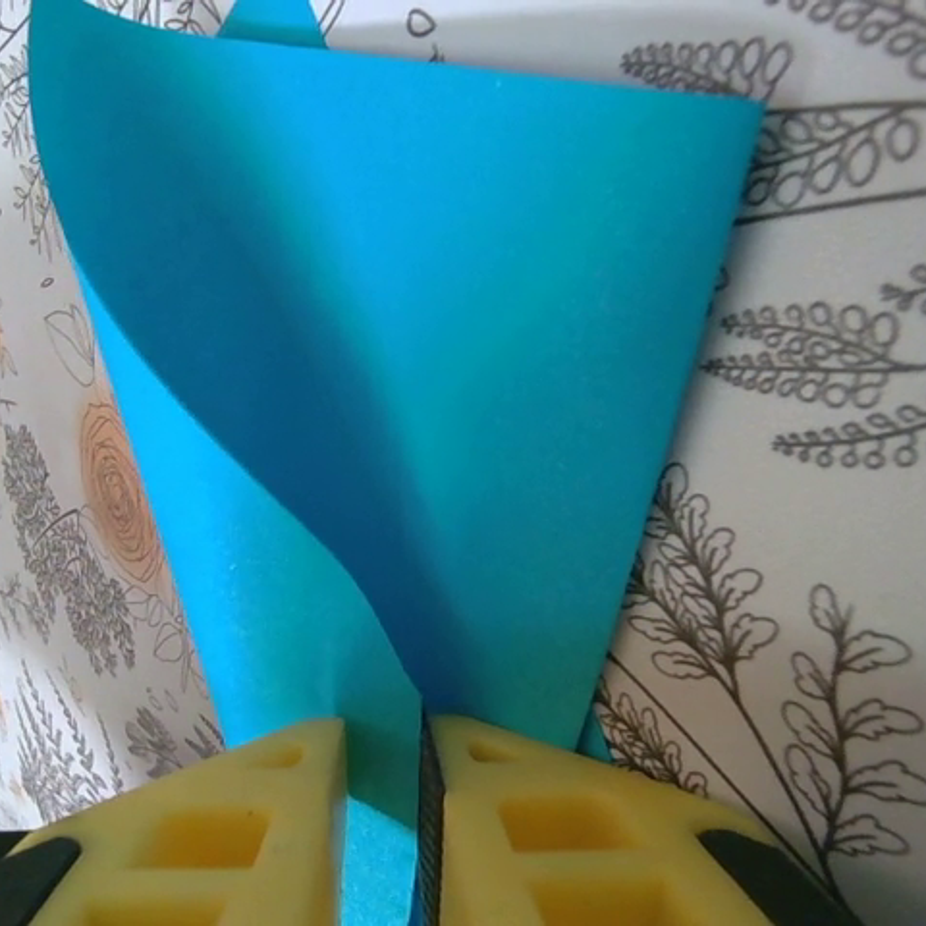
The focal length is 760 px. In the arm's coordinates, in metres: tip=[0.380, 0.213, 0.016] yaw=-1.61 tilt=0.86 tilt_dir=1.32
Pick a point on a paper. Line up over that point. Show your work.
Paper: at (411, 386)
Spot straight below the gripper: (387, 749)
Error right in the image ≈ 0.007 m
Error up in the image ≈ 0.046 m
Image right, in the arm's axes = (cos(yaw), sin(yaw)) = (cos(-1.61), sin(-1.61)) = (-0.039, -0.999)
Image up, in the arm's axes = (-sin(yaw), cos(yaw)) = (0.999, -0.039)
Move = error right · image right + error up · image up = 0.007 · (-0.039, -0.999) + 0.046 · (0.999, -0.039) = (0.046, -0.009) m
Goal = tip + move = (0.380, 0.213) + (0.046, -0.009) = (0.426, 0.204) m
Distance to move = √(0.046² + (-0.009)²) = 0.047 m
Already lined up (within 0.02 m)? 0.047 ≥ 0.02, so no
